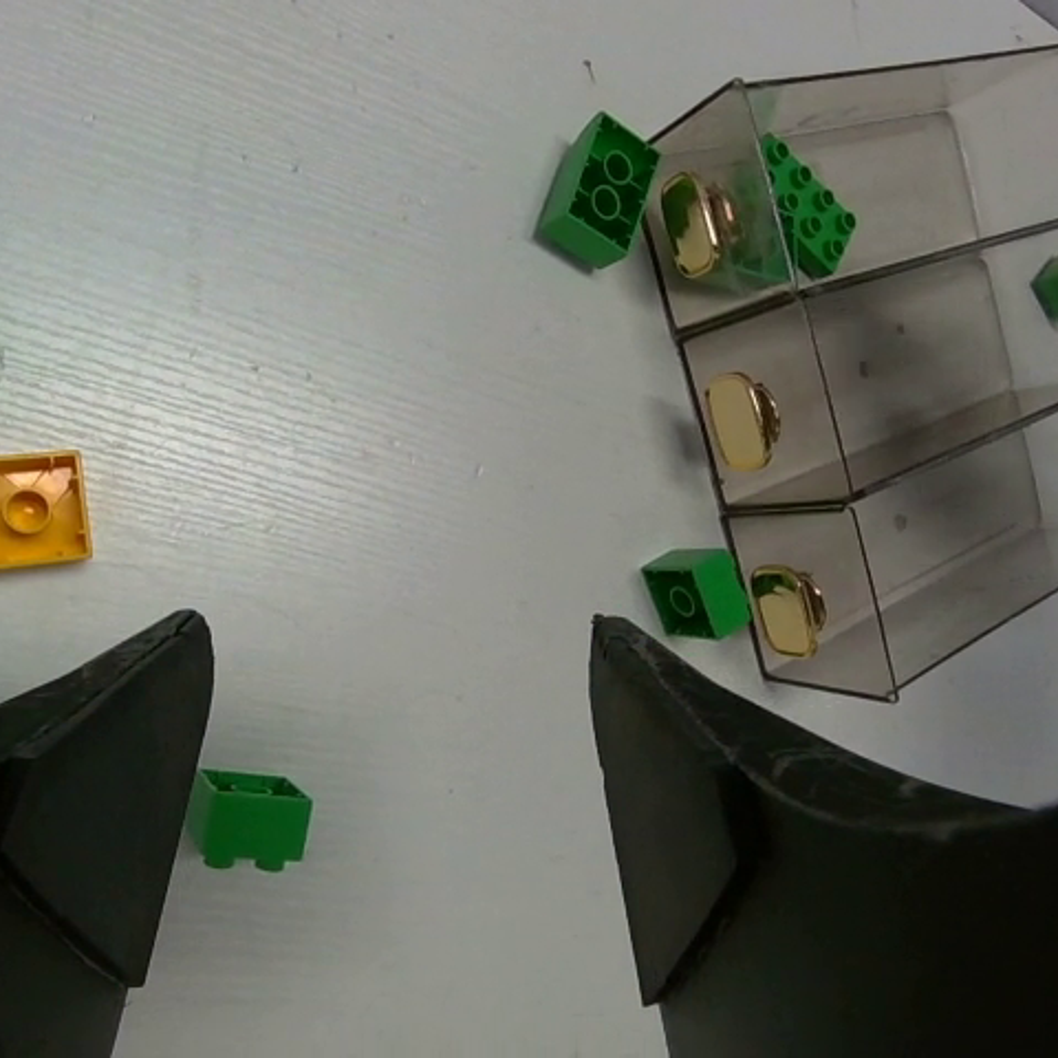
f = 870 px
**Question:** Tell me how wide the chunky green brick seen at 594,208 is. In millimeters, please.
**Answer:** I'd say 37 millimeters.

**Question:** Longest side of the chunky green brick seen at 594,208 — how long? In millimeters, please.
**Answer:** Around 53 millimeters, longest side.

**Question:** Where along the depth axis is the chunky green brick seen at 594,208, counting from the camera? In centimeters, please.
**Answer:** That's 33.0 centimeters.

